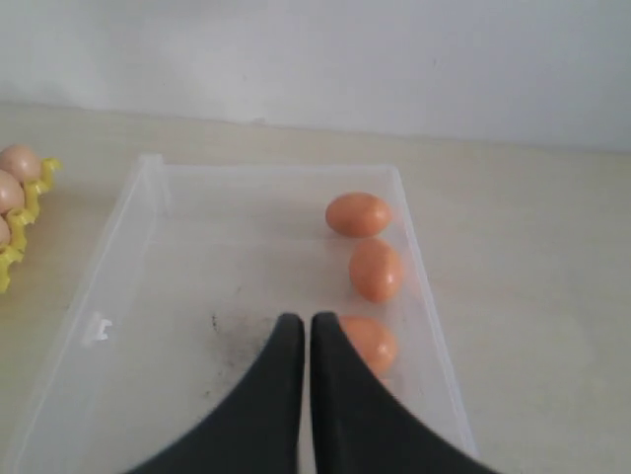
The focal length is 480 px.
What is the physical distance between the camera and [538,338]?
1.231ft

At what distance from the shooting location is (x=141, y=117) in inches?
25.69

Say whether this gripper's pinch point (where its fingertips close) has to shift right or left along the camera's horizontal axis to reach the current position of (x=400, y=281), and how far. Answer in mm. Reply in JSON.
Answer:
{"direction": "right", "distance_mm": 69}

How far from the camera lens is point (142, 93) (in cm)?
63.6

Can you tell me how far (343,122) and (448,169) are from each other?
0.142 m

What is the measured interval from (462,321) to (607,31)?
32.0 centimetres

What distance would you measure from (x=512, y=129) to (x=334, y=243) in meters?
0.269

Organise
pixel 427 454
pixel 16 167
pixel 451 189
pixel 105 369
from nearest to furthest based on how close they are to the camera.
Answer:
1. pixel 427 454
2. pixel 105 369
3. pixel 16 167
4. pixel 451 189

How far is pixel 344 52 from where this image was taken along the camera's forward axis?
21.21 inches

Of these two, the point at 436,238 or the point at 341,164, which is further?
the point at 341,164

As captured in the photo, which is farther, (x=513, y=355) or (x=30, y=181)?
(x=30, y=181)

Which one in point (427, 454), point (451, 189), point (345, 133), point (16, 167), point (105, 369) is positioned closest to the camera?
point (427, 454)

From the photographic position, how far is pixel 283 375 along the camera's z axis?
8.7cm

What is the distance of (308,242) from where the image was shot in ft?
1.507

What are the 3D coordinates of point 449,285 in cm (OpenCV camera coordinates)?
(11.6, 6.0, 41.6)

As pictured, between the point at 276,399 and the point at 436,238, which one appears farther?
the point at 436,238

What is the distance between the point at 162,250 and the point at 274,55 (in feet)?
0.846

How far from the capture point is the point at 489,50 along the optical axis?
0.507 metres

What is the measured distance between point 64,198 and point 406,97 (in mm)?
391

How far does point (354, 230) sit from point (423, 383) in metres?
0.147

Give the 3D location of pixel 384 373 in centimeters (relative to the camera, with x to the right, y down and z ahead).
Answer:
(5.1, 11.4, 35.3)

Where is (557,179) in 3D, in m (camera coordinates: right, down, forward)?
(0.264, -0.040, 0.531)

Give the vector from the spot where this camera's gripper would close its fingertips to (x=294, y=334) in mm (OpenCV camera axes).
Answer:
(-4, -7, -17)

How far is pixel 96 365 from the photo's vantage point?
34.8 cm

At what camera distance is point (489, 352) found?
14.42 inches

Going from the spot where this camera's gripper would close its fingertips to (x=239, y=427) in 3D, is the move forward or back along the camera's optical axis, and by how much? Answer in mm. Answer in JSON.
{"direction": "back", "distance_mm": 49}

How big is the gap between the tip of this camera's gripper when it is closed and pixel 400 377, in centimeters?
25.3
